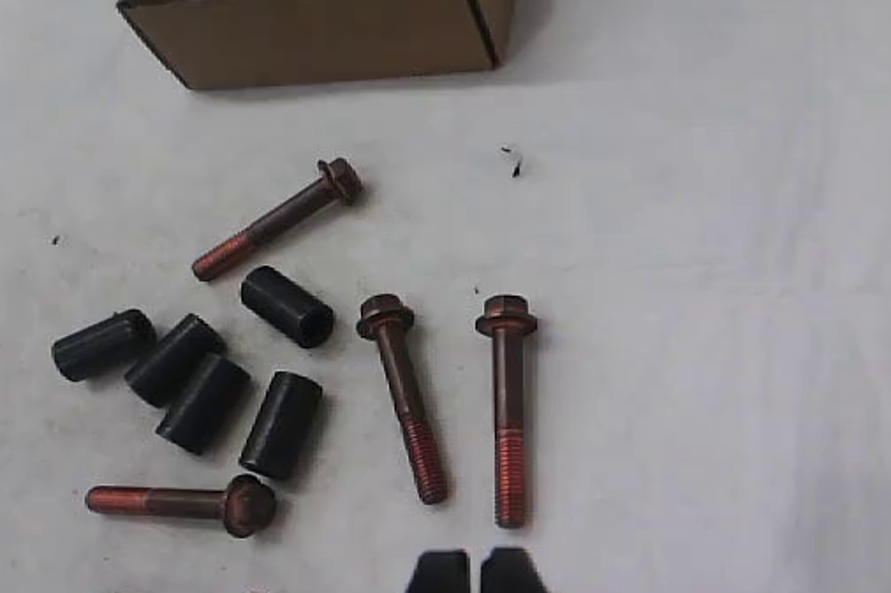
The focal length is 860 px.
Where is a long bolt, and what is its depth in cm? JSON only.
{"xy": [338, 185], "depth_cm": 37.8}
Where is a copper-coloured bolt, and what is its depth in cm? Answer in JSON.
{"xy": [245, 504], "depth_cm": 31.0}
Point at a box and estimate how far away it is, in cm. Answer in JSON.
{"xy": [226, 27], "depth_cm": 40.7}
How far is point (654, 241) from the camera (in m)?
0.342
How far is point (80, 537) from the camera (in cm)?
34.1
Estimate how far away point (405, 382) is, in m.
0.318
